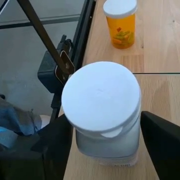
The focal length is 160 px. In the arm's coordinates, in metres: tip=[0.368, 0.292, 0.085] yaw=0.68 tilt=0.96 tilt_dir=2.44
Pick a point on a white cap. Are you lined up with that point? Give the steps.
White cap: at (100, 112)
Spot straight below the gripper: (110, 117)
Error right in the image ~ 0.001 m
Error up in the image ~ -0.014 m (measured in the arm's xy plane; from this camera angle, the point appears above the landing spot)
Image right, in the arm's axes = (cos(yaw), sin(yaw)) = (cos(0.68), sin(0.68)) = (0.778, 0.629)
Image up, in the arm's axes = (-sin(yaw), cos(yaw)) = (-0.629, 0.778)
Move = error right * image right + error up * image up = 0.001 * (0.778, 0.629) + (-0.014) * (-0.629, 0.778) = (0.010, -0.010) m
Target = tip + move = (0.368, 0.292) + (0.010, -0.010) = (0.378, 0.282) m
Distance to move = sqrt(0.010**2 + (-0.010)**2) = 0.014 m
Lined up (within 0.02 m)? 0.014 < 0.02, so yes
